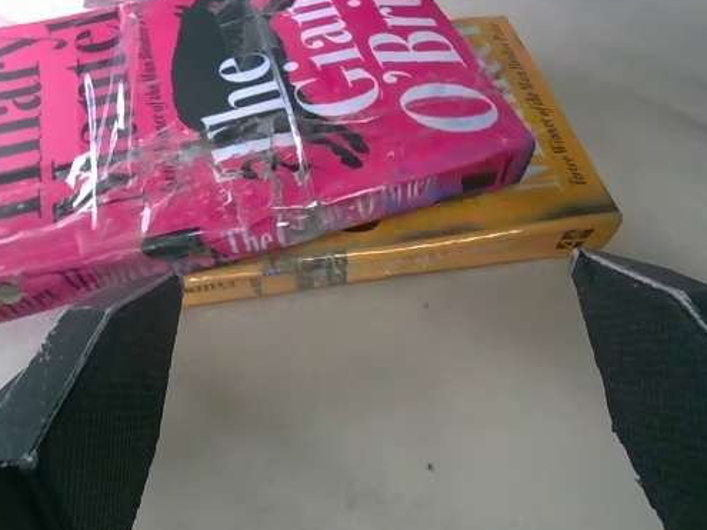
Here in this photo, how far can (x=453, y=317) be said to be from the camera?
0.23m

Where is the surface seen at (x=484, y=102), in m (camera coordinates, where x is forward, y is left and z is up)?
(0.233, -0.054, 0.067)

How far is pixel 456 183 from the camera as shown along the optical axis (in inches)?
8.76

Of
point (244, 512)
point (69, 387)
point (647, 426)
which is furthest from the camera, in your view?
point (244, 512)

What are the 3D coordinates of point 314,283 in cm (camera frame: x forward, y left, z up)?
(23.2, 1.6, -0.8)

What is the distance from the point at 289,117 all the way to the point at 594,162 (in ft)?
0.53

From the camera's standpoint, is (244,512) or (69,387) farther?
(244,512)

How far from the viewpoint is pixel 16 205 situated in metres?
0.20

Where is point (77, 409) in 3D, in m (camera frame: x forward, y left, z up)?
(0.062, 0.031, -0.016)

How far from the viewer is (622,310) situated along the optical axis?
8.8 cm

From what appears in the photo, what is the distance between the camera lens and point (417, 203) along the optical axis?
8.82 inches

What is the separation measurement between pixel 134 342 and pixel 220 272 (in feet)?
0.45

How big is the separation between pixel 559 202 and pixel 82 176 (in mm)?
190

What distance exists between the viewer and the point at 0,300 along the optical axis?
0.19 metres

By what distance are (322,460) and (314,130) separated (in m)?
0.12

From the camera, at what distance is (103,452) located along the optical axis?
6.7cm

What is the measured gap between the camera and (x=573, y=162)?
252mm

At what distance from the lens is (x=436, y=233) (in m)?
0.23

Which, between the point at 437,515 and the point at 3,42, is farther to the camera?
the point at 3,42

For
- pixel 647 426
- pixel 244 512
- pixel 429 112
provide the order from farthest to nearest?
pixel 429 112 → pixel 244 512 → pixel 647 426

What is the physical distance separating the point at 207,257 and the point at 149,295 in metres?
0.12

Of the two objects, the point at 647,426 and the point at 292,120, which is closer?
the point at 647,426

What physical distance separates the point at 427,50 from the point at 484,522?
190mm
